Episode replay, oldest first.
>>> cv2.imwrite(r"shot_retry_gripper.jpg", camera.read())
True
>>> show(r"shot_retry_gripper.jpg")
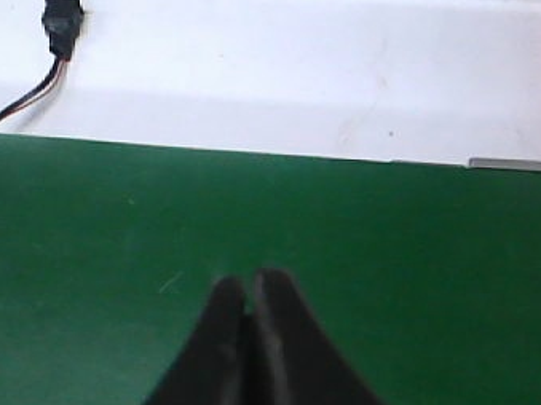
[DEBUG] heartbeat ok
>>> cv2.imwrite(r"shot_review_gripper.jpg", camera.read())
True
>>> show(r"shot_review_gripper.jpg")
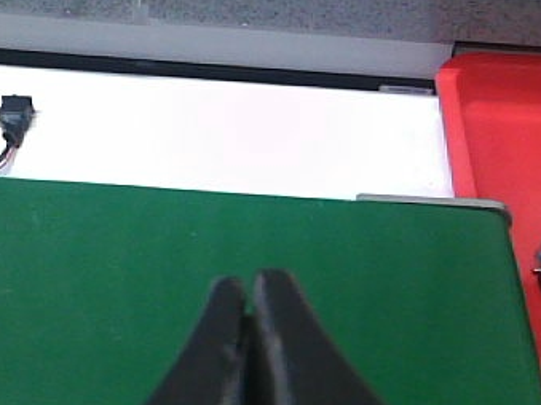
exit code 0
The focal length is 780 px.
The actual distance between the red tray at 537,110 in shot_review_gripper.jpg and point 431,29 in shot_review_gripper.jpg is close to 10.2 cm.
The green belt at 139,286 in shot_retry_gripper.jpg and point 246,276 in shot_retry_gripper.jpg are 4.3 cm apart.
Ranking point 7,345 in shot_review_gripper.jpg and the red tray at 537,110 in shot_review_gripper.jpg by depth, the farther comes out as the red tray at 537,110 in shot_review_gripper.jpg.
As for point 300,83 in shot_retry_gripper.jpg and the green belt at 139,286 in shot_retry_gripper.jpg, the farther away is point 300,83 in shot_retry_gripper.jpg.
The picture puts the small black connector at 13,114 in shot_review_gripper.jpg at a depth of 52.5 cm.
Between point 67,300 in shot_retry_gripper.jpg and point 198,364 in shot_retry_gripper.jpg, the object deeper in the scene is point 67,300 in shot_retry_gripper.jpg.
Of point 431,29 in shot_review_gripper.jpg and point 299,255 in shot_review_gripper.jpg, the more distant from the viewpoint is point 431,29 in shot_review_gripper.jpg.
